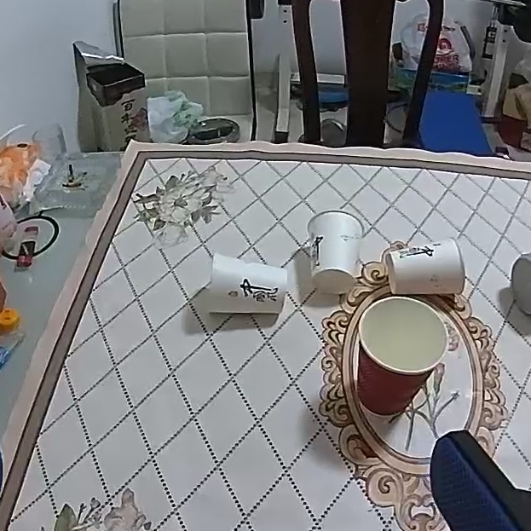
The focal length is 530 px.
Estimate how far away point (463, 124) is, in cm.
184.0
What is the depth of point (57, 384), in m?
0.598
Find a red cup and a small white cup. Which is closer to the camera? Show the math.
Red cup: at (405, 335), depth ~ 47.5 cm
Small white cup: at (334, 251), depth ~ 63.3 cm
Comparison: 47.5 < 63.3
Answer: red cup
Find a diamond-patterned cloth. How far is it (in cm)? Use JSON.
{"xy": [177, 485], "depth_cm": 50.2}
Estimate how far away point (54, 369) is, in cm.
61.3
